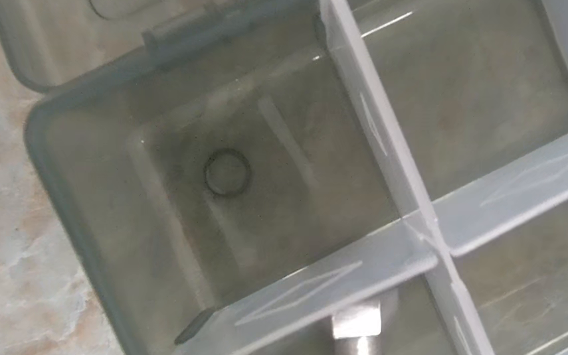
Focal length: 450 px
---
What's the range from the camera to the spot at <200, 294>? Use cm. The depth is 15.9 cm.
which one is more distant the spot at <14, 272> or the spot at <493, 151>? The spot at <14, 272> sits farther back.
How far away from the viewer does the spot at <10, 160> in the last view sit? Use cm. It's roughly 16.6 cm from the lens.
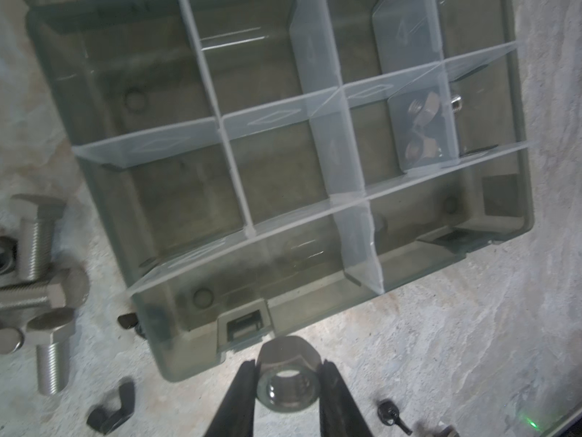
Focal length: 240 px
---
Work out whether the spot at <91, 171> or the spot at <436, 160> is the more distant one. The spot at <436, 160> is more distant.
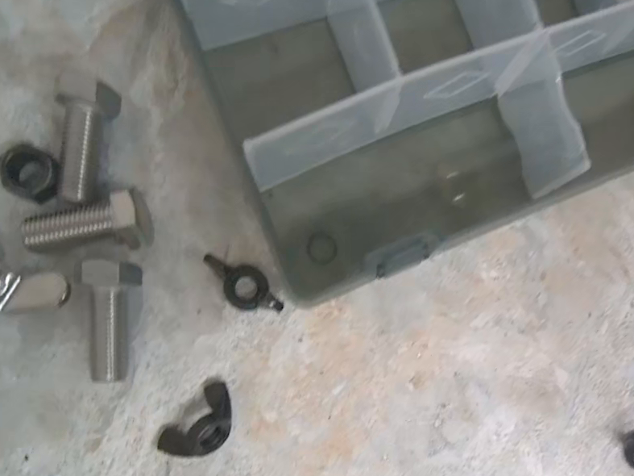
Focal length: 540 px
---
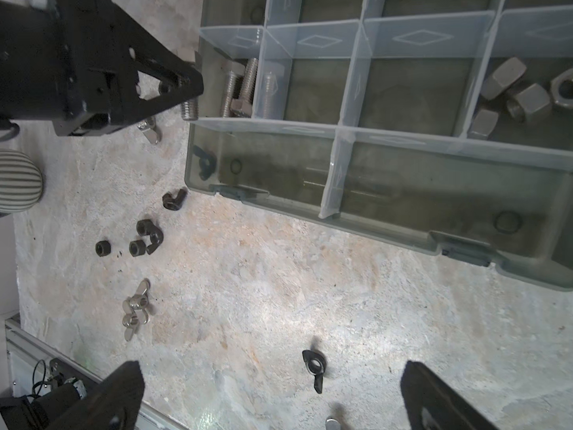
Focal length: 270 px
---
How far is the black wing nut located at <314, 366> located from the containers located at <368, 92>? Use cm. Just about 24.7 cm.
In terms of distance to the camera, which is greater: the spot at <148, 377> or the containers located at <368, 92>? It would be the spot at <148, 377>.
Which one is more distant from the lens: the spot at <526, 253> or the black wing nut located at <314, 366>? I'd go with the black wing nut located at <314, 366>.
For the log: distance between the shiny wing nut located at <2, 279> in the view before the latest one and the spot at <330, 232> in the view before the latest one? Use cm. About 14.1 cm, straight-line.
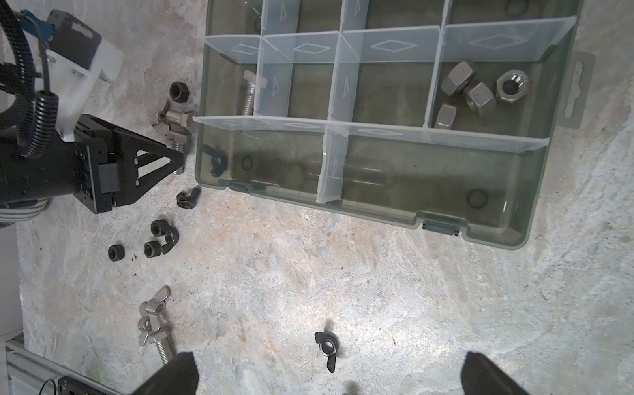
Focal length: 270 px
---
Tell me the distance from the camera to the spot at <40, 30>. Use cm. Approximately 22.2 cm.
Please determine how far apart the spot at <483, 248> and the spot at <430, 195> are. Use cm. ~6.0 cm
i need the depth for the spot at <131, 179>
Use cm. Depth: 29.6 cm.
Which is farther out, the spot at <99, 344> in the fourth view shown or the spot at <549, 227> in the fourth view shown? The spot at <99, 344> in the fourth view shown lies farther out.
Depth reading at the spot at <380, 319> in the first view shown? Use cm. Roughly 14.1 cm from the viewpoint.
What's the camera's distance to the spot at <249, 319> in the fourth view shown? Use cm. The camera is 30.1 cm from the spot at <249, 319> in the fourth view shown.
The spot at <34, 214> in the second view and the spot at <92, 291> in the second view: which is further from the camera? That would be the spot at <92, 291> in the second view.
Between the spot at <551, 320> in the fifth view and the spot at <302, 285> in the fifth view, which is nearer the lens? The nearer one is the spot at <551, 320> in the fifth view.
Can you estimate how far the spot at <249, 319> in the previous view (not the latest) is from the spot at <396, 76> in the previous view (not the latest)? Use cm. The distance is about 26.5 cm.
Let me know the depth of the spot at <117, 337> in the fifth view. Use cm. Around 43.9 cm.
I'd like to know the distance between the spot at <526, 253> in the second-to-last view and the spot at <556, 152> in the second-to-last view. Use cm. Somewhere around 8.2 cm.
